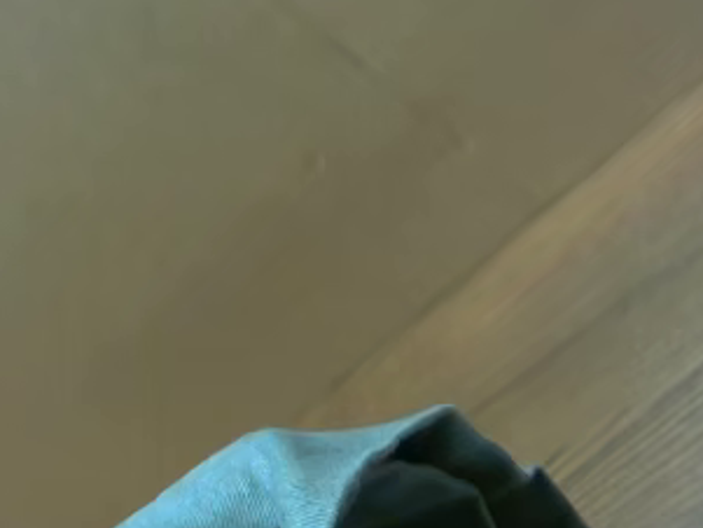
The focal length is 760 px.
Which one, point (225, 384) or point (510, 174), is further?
point (225, 384)

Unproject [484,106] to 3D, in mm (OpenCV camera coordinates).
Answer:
(122, -145, 715)

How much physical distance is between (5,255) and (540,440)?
0.53m

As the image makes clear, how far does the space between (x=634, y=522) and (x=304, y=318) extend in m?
0.41

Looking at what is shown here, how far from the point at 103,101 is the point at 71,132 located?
1.64 inches

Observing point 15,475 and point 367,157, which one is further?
point 15,475

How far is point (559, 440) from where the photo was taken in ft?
2.17

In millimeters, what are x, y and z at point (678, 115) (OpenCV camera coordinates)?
(308, -139, 733)

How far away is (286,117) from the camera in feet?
2.24

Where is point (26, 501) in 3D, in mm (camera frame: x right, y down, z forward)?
(-437, 319, 985)

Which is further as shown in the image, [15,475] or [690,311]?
[15,475]

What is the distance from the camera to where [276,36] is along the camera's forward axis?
0.63 metres

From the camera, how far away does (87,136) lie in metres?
0.66

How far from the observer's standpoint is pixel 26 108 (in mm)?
628

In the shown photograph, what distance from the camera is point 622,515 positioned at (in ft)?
1.92

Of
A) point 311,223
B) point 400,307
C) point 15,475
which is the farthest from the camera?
point 15,475

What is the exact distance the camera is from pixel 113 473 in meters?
0.98

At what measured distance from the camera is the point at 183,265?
2.520 ft

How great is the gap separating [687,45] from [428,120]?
0.800 feet

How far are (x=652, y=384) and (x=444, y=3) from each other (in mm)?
357

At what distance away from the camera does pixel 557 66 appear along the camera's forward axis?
0.70 meters

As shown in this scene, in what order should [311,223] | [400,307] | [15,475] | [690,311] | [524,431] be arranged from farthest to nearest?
1. [15,475]
2. [400,307]
3. [311,223]
4. [524,431]
5. [690,311]

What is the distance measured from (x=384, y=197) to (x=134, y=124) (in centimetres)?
25.0
